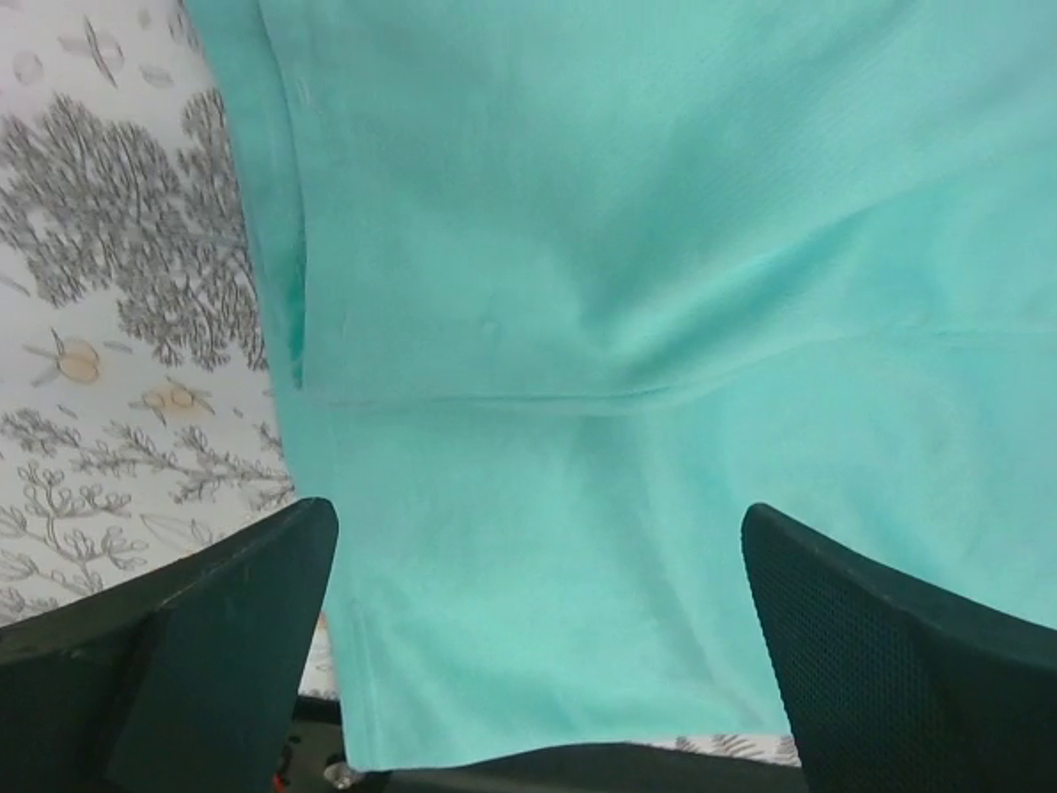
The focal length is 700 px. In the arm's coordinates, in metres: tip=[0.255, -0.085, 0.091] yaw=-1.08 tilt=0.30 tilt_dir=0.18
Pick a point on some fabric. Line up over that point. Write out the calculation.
Fabric: pixel (618, 274)
Going straight down, the gripper lands at: (513, 354)
Offset right in the picture: about 0.030 m
Offset up in the picture: about 0.025 m
Picture right, in the arm's axes = (cos(yaw), sin(yaw)) = (cos(-1.08), sin(-1.08)) = (0.471, -0.882)
Picture up, in the arm's axes = (-sin(yaw), cos(yaw)) = (0.882, 0.471)
Move = offset right * picture right + offset up * picture up = 0.030 * (0.471, -0.882) + 0.025 * (0.882, 0.471) = (0.036, -0.015) m
Goal = tip + move = (0.255, -0.085) + (0.036, -0.015) = (0.291, -0.100) m
Length of the move = sqrt(0.036^2 + (-0.015)^2) = 0.039 m
Lined up before the move (within 0.02 m)? 0.039 >= 0.02, so no
